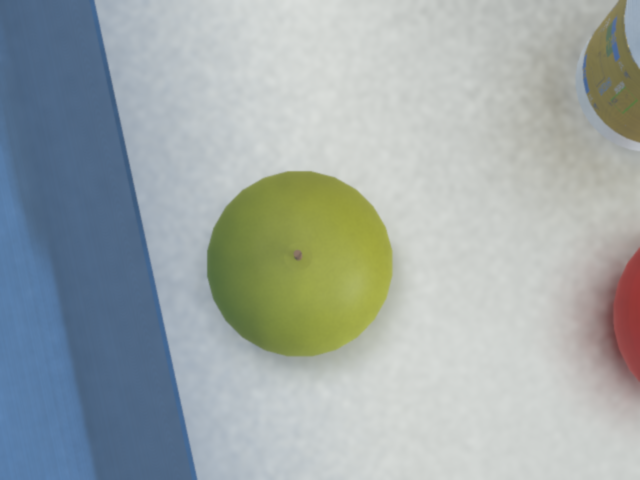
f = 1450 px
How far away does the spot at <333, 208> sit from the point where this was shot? 46.0 cm
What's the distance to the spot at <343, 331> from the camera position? 46.5 cm
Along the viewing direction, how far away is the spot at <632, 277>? 46.7 cm
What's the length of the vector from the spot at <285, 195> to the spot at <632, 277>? 11.5 cm
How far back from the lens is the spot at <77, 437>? 50.3 cm
